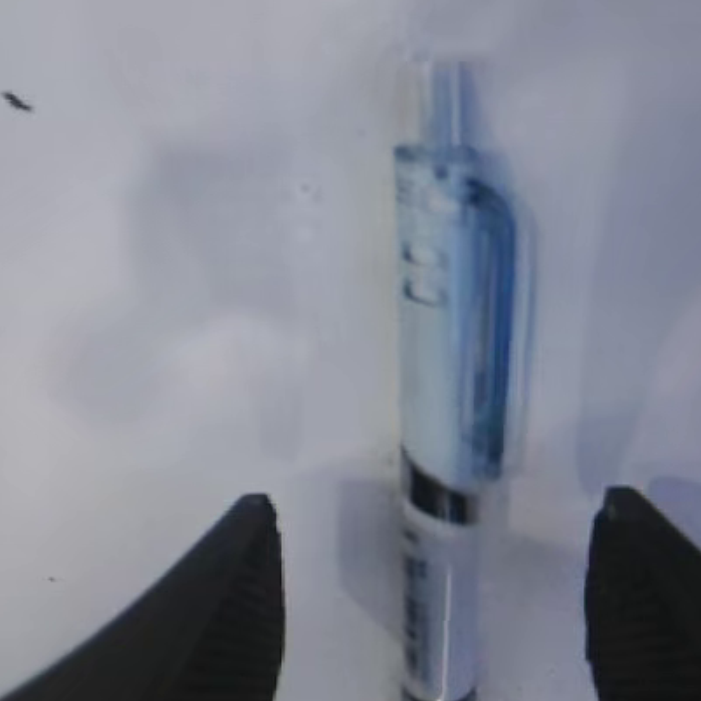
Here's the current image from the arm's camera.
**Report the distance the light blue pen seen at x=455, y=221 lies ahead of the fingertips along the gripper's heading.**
0.6 centimetres

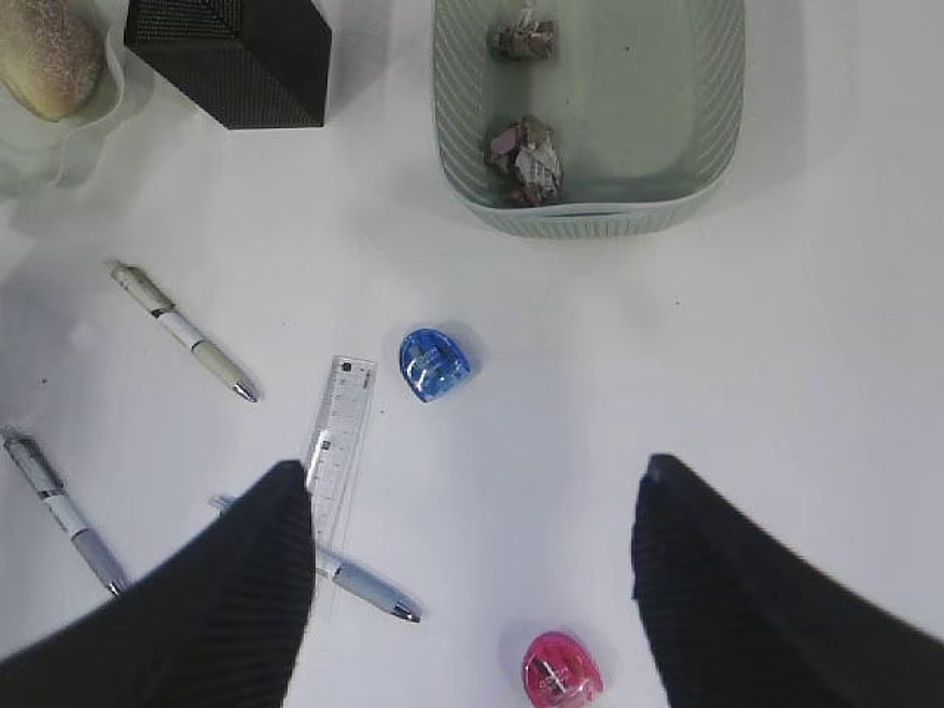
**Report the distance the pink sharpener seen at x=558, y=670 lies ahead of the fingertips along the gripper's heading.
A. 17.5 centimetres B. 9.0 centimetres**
A.

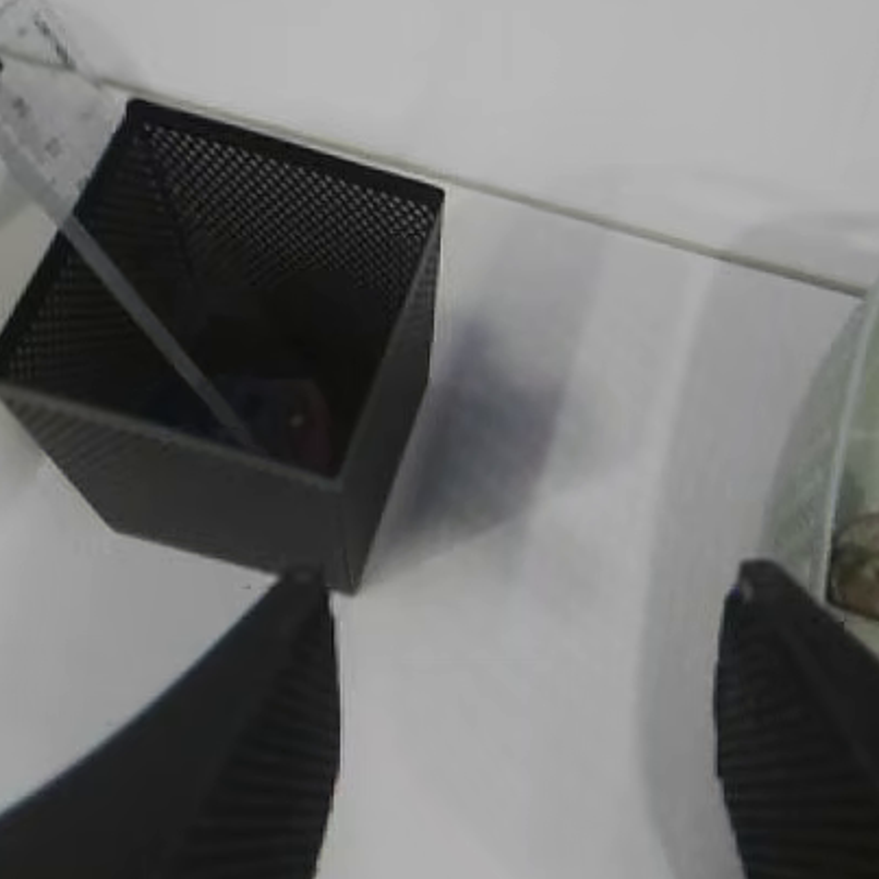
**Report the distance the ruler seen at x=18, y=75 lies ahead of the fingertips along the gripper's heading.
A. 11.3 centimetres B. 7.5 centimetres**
A.

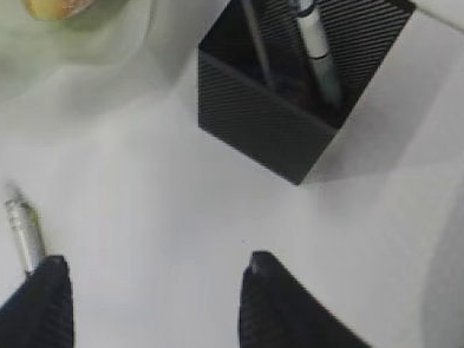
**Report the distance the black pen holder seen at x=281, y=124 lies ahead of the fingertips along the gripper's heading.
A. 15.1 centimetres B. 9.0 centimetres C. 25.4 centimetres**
A.

